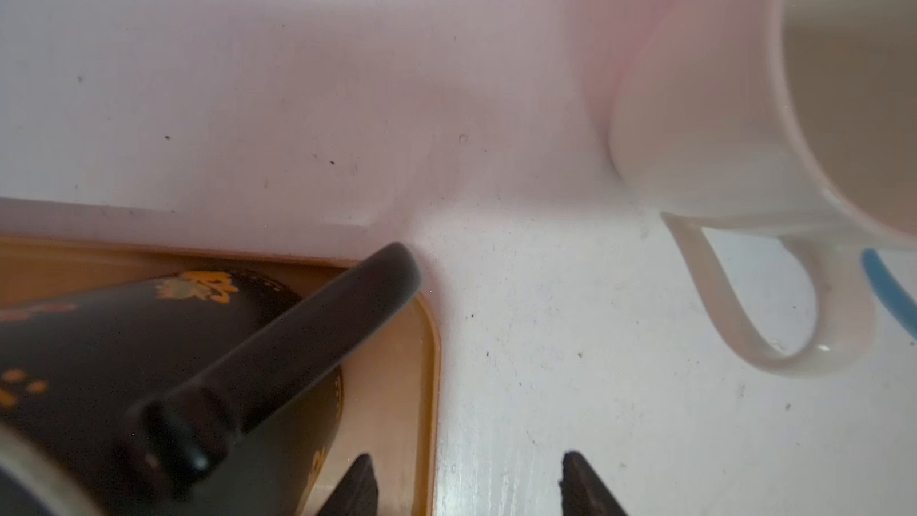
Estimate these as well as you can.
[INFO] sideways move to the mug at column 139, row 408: 6.0 cm left
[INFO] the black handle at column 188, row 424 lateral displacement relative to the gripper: 5.0 cm left
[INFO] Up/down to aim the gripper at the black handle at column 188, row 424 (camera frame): up
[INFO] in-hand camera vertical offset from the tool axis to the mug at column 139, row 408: 3.1 cm up
